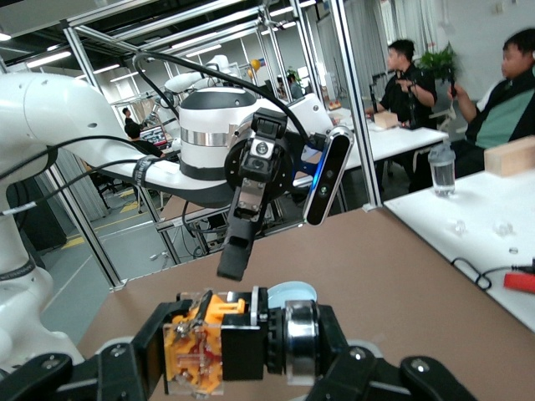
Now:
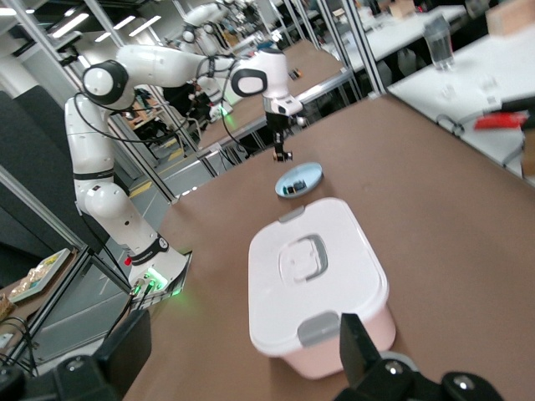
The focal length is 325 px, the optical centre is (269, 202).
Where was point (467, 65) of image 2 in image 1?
[472, 199]
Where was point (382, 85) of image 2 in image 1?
[379, 199]
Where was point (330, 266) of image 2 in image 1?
out of view
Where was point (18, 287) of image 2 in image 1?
out of view
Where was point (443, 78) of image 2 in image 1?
[448, 208]
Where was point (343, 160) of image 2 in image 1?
[342, 288]
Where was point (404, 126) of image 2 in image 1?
[413, 258]
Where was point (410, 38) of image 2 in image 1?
[398, 150]
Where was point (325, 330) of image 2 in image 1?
out of view
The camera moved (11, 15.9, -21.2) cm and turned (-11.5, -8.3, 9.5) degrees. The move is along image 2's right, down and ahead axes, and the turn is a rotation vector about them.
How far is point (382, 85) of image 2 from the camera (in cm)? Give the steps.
Match in image 1: (379, 199)
Lens distortion: small
With the camera's turn undone = (379, 199) rotated by (11.5, 8.3, -9.5) degrees = (431, 106)
Parallax in x = 431 - 382 = 49 px
Pixels from centre = 431 - 269 = 162 px
Depth = (focal length · move right - pixels from centre · move ahead) / parallax = (325 · 11 - 162 · (-21.2)) / 49 = (3575 - (-3434.4)) / 49 = 7009.4 / 49 = 143.0 cm
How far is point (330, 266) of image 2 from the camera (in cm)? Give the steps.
Match in image 1: out of view, so can't triangulate
Depth by eye ≈ 54.9 cm
